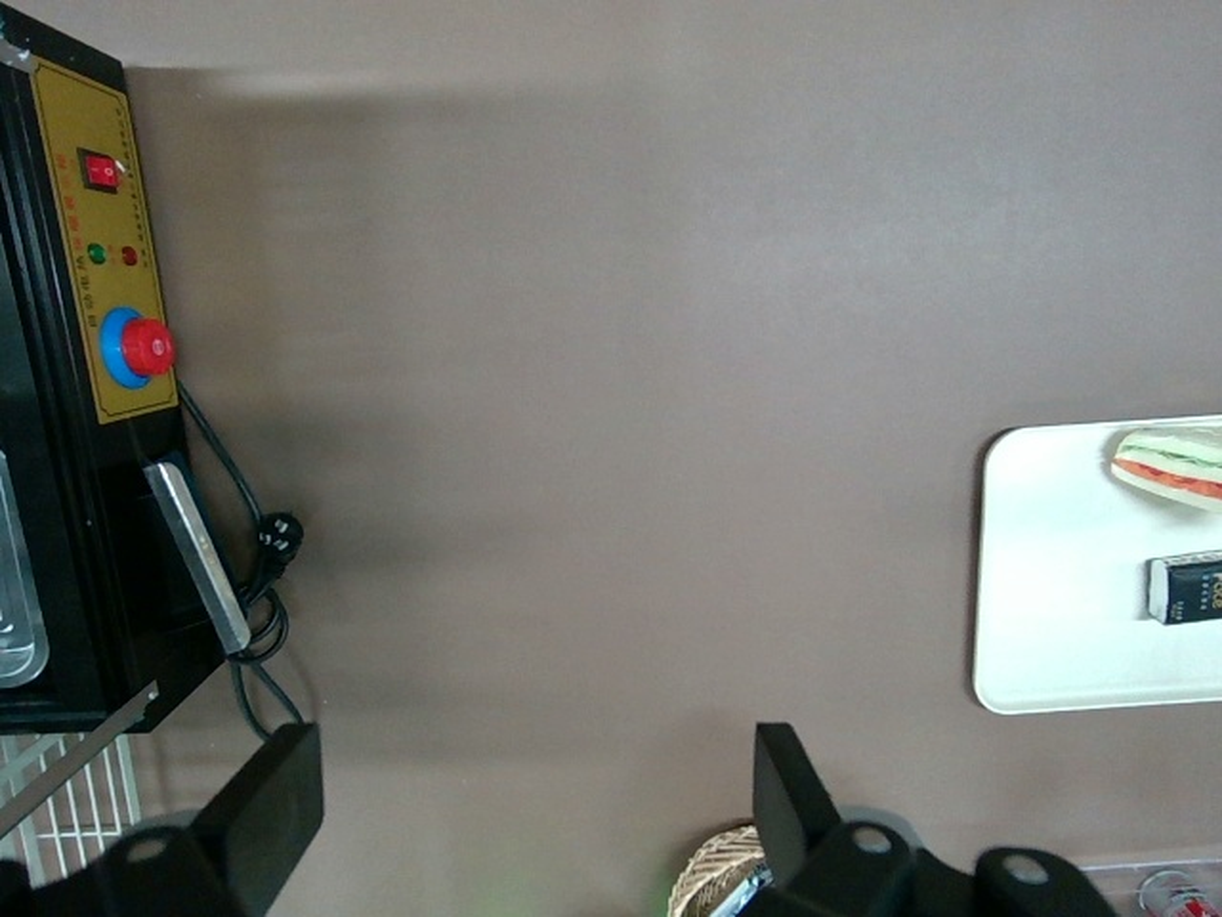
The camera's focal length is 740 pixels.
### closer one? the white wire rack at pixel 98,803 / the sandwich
sandwich

